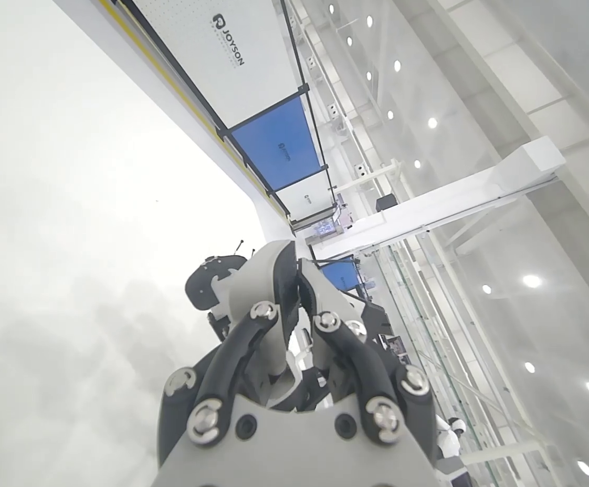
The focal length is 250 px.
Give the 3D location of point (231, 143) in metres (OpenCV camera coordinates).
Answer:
(-0.617, -0.980, 2.434)

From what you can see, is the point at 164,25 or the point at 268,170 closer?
the point at 164,25

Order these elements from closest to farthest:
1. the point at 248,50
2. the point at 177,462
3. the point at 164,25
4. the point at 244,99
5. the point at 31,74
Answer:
the point at 177,462, the point at 31,74, the point at 164,25, the point at 248,50, the point at 244,99

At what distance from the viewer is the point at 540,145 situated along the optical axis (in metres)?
2.167

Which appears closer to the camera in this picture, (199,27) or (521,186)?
(199,27)

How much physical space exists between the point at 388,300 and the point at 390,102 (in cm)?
392.4

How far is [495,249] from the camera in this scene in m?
3.606

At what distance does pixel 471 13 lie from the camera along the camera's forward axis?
110.49 inches

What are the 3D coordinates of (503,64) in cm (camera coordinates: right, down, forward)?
(224.8, -193.1, 258.1)

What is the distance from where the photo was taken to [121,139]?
12.22 inches

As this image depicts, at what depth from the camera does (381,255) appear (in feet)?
17.380

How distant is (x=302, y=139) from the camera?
254.6cm

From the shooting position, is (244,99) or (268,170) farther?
(268,170)

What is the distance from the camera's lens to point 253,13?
1575mm

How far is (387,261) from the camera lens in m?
5.271

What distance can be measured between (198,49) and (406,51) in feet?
11.922

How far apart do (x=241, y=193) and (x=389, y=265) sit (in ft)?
16.756

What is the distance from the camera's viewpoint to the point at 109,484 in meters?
0.155

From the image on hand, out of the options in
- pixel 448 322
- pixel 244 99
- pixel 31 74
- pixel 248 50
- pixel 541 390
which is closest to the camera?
pixel 31 74

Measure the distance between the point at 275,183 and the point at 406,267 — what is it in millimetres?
3584

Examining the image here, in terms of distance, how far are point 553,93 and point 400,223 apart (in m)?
1.936

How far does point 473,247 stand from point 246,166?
3.914 metres

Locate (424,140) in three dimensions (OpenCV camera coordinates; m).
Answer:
(2.165, -1.711, 4.090)
